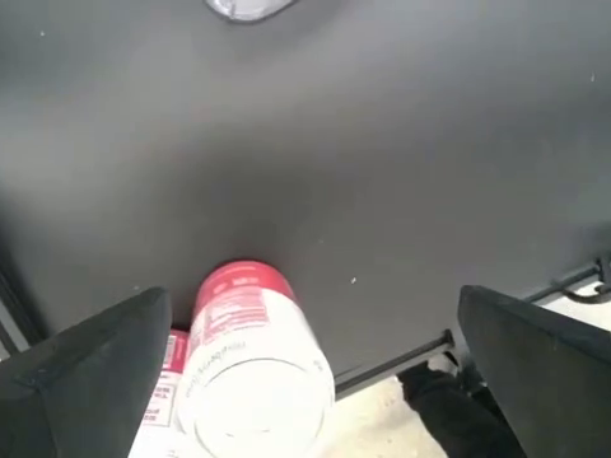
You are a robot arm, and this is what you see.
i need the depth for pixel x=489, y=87 In camera coordinates, pixel x=489, y=87 has a depth of 279 mm.
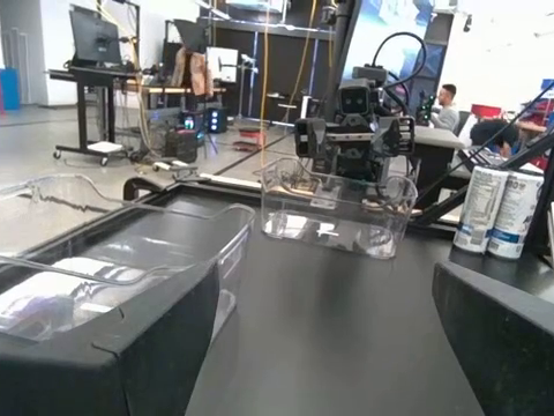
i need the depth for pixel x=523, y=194 In camera coordinates, pixel x=523, y=194 has a depth of 600 mm.
